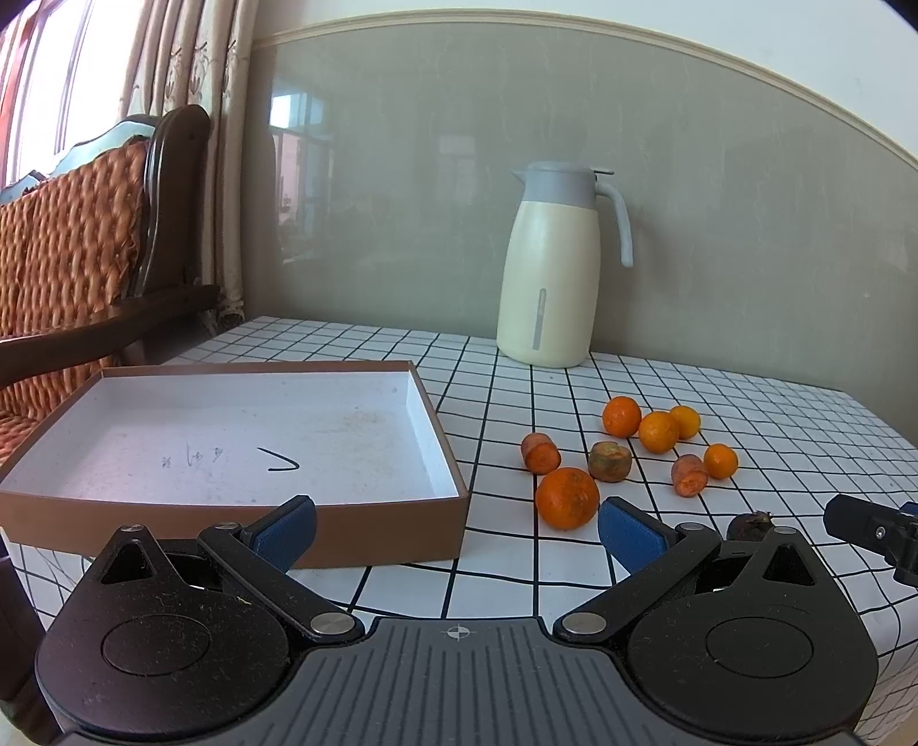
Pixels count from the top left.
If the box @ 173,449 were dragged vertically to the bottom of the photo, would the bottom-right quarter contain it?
no
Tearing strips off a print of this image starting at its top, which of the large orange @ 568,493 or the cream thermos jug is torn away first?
the cream thermos jug
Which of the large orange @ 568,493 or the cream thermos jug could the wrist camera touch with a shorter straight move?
the large orange
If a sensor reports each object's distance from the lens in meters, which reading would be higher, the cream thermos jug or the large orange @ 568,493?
the cream thermos jug
